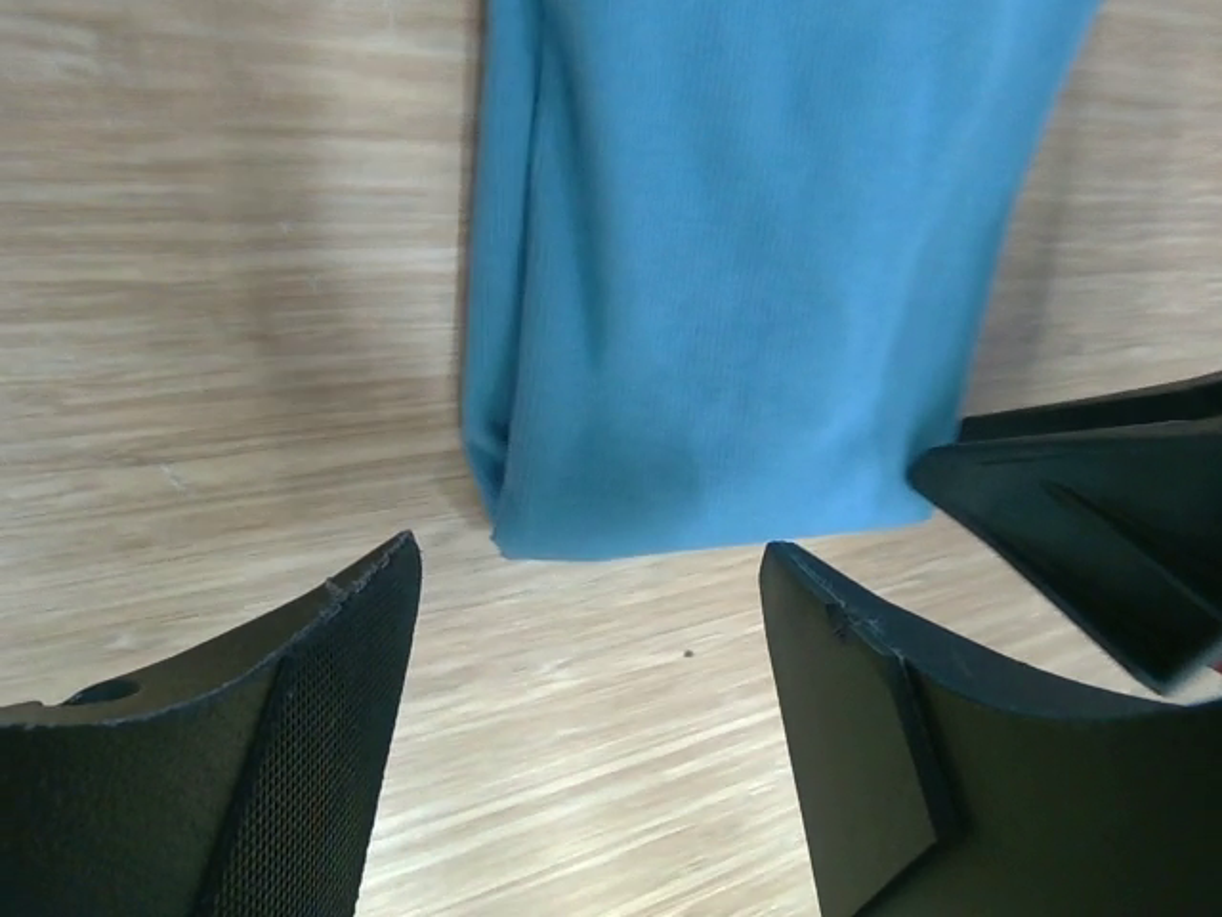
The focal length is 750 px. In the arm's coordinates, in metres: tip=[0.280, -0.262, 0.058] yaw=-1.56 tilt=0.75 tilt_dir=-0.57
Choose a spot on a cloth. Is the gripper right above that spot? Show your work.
Cloth: pixel (745, 201)
Going straight down, the gripper lands at: (548, 517)
Error right in the picture ~ 0.045 m
Error up in the picture ~ 0.070 m
Picture right, in the arm's axes = (cos(yaw), sin(yaw)) = (cos(-1.56), sin(-1.56)) = (0.011, -1.000)
Picture up, in the arm's axes = (-sin(yaw), cos(yaw)) = (1.000, 0.011)
Move = error right * picture right + error up * picture up = 0.045 * (0.011, -1.000) + 0.070 * (1.000, 0.011) = (0.070, -0.044) m
Goal = tip + move = (0.280, -0.262) + (0.070, -0.044) = (0.350, -0.306) m
Distance to move = sqrt(0.070**2 + (-0.044)**2) = 0.083 m
Lined up (within 0.02 m)? 0.083 >= 0.02, so no
